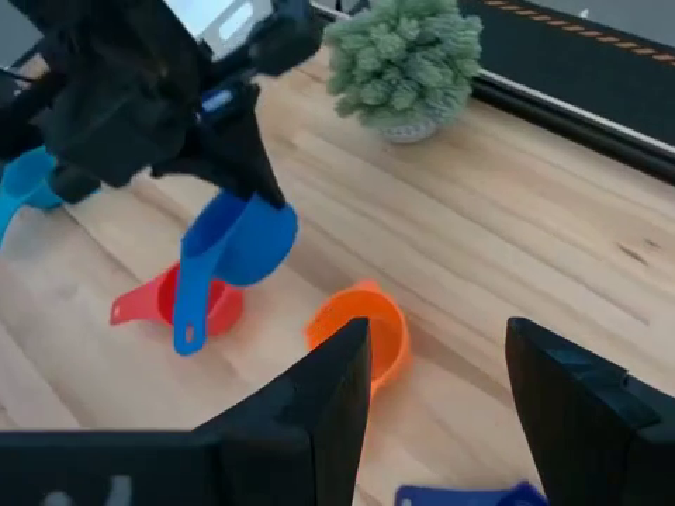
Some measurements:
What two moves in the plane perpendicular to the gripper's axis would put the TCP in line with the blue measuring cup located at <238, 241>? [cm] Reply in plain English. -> In the end effector's frame, pointing the fingers straight at the blue measuring cup located at <238, 241> calls for a shift of 11.8cm left and 4.1cm down.
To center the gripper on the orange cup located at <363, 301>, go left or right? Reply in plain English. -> To center on the orange cup located at <363, 301>, the arm must translate left.
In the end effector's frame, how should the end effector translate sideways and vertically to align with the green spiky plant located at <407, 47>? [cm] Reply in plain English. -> The in-plane displacement from the gripper axis to the green spiky plant located at <407, 47> amounts to 0.5cm left and 8.9cm up.
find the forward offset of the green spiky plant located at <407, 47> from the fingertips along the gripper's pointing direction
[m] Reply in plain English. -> The axial distance from the jaws to the green spiky plant located at <407, 47> is 0.359m.
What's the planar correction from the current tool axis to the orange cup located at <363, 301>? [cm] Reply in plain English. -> To center the orange cup located at <363, 301> on the tool axis, the gripper moves 4.4cm left and 12.2cm down.
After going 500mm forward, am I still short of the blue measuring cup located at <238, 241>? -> no
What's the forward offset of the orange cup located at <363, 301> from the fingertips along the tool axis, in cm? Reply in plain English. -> The along-axis distance from the fingertips to the orange cup located at <363, 301> works out to 26.3cm.
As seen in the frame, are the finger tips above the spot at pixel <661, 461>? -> Yes.
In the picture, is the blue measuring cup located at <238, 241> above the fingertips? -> Yes.
